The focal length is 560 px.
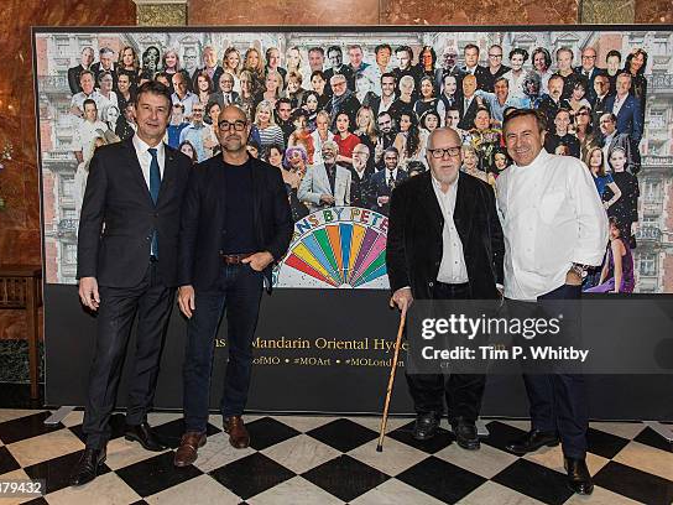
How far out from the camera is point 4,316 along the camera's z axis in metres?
4.53

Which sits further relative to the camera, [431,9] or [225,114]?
[431,9]

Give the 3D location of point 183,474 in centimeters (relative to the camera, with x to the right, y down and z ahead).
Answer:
(-81, 118, 297)

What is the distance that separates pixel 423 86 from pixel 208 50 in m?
1.38

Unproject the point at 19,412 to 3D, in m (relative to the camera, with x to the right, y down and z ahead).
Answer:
(-2.16, 1.09, 3.80)

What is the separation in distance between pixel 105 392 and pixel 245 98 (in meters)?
1.93

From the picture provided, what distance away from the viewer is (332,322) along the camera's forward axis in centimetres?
363

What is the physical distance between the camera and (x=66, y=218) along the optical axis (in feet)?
12.1

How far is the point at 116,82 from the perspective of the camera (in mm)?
3567

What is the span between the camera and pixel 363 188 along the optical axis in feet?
11.7

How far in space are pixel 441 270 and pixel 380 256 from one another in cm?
49

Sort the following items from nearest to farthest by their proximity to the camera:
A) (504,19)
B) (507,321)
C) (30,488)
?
1. (30,488)
2. (507,321)
3. (504,19)

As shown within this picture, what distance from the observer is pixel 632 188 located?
11.4 feet

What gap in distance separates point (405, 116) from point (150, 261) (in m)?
1.77

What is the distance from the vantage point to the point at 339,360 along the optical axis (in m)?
3.66

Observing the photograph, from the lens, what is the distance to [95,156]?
9.82 ft

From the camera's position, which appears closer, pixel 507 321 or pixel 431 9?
pixel 507 321

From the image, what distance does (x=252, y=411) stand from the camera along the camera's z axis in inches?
147

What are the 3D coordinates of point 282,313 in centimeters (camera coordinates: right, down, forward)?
(-35, 40, 364)

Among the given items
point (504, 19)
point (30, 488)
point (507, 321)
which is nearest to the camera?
point (30, 488)

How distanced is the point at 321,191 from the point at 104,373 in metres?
1.65

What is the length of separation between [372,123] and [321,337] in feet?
4.65

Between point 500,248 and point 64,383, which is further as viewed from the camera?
point 64,383
